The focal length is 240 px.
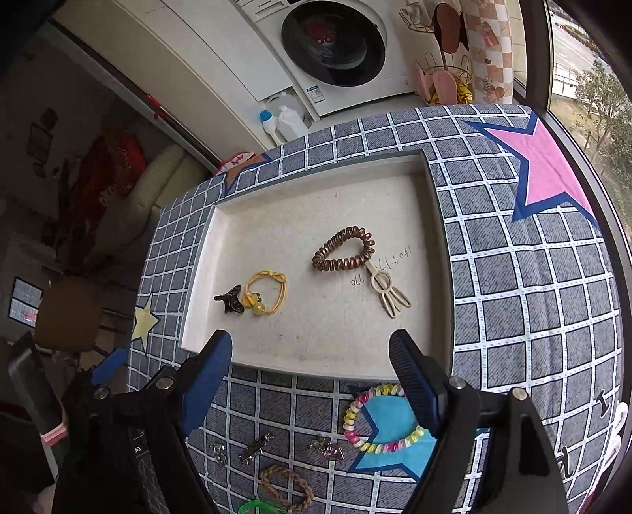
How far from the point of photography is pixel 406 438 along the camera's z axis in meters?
0.15

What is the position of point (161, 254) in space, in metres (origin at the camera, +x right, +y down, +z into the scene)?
(-0.302, -0.031, 0.433)

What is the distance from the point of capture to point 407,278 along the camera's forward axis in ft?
0.66

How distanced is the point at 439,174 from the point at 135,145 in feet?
5.59

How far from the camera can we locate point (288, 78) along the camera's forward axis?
1003 millimetres

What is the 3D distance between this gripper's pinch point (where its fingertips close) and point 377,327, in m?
0.09

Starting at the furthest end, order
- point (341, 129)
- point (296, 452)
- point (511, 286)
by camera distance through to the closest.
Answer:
point (341, 129) > point (296, 452) > point (511, 286)

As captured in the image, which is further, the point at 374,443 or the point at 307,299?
the point at 307,299

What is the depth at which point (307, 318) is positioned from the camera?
0.762 ft

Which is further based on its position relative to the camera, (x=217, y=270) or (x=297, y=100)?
(x=297, y=100)

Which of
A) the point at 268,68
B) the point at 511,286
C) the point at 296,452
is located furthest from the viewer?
the point at 268,68

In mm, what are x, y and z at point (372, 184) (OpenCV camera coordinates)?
(71, -96, 255)

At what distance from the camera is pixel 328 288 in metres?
0.23

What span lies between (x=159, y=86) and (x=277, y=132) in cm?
68.8

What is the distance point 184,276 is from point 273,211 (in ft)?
0.62

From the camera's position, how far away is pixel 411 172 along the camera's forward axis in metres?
0.23

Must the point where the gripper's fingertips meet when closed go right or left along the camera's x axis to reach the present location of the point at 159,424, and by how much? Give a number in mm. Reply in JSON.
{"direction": "left", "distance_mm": 45}

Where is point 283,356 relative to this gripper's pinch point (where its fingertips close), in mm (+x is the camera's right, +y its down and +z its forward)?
(-26, 50, 101)

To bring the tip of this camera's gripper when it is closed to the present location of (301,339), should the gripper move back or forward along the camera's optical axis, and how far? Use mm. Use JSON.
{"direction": "forward", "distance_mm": 98}

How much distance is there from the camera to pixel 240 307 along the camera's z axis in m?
0.27

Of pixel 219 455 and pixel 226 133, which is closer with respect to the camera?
pixel 219 455

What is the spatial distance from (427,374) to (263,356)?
7.75 inches

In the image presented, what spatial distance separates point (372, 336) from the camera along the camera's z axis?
198 mm

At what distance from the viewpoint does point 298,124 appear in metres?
1.16

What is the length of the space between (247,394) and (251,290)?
0.12 m

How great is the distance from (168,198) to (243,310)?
42.85 inches

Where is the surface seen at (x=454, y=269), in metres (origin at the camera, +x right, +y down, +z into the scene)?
(0.128, 0.000, 0.187)
